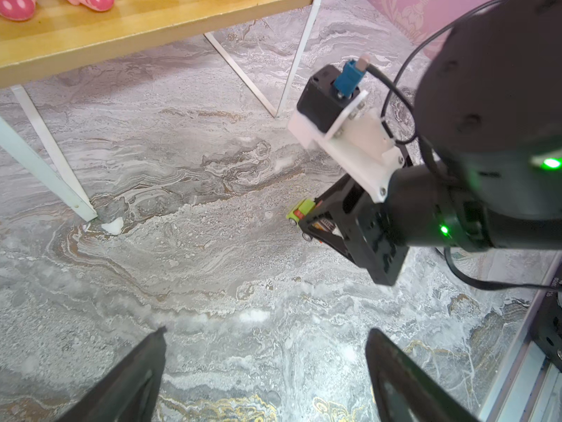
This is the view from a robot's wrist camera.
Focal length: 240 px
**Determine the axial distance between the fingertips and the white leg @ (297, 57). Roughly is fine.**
278 mm

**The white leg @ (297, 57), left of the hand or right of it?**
right

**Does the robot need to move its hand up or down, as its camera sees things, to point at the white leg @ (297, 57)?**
up

